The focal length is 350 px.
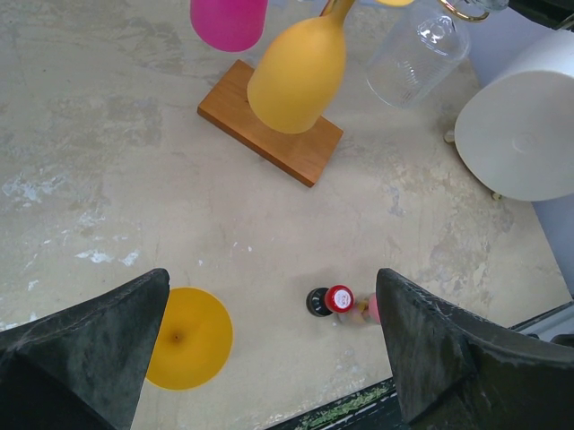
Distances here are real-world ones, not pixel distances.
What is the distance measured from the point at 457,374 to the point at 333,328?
447 mm

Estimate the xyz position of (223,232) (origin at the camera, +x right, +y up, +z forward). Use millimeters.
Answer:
(-96, -20, 494)

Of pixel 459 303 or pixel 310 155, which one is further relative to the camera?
pixel 459 303

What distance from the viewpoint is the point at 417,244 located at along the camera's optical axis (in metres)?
0.602

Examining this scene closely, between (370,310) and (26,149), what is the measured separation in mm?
478

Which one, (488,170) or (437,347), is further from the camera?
(488,170)

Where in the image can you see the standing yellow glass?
(188,339)

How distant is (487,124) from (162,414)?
65.9 cm

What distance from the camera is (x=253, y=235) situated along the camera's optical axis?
1.664 feet

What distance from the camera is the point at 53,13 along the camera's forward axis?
505 mm

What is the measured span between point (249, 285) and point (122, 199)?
0.676 feet

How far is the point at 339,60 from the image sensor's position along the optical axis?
0.297 meters

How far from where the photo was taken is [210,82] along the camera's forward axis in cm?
55.9

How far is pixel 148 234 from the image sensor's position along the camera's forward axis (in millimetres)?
459

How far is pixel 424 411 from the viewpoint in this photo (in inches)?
3.82

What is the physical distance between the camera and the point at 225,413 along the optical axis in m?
0.428

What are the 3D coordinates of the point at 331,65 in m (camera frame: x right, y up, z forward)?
(0.034, 0.129, 0.295)

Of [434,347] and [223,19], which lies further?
[223,19]
